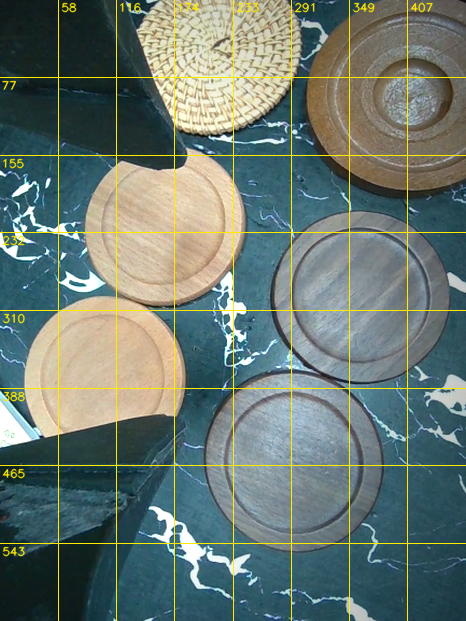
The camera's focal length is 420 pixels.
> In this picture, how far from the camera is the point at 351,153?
22.2 centimeters.
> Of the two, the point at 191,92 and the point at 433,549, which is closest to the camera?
The point at 433,549.
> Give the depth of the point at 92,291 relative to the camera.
23.9 centimeters.
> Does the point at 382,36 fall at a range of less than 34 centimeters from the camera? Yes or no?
Yes.
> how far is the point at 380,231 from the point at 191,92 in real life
13.2 centimeters.
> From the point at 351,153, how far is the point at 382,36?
6.9 centimeters.
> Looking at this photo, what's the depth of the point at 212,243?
22.9 centimeters.
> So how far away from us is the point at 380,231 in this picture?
22.0 centimeters.
